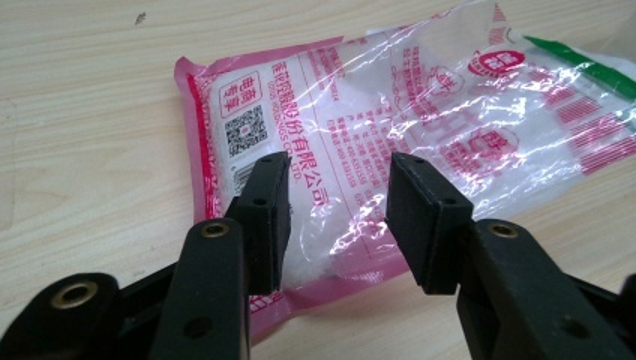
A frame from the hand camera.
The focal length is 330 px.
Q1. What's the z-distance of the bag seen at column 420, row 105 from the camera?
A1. roughly 16.7 cm

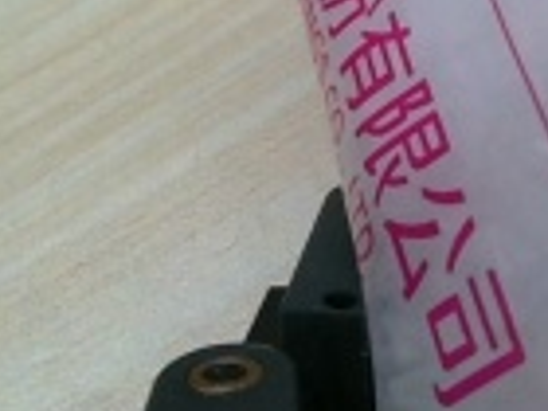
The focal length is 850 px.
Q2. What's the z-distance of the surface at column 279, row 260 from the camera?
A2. roughly 12.2 cm

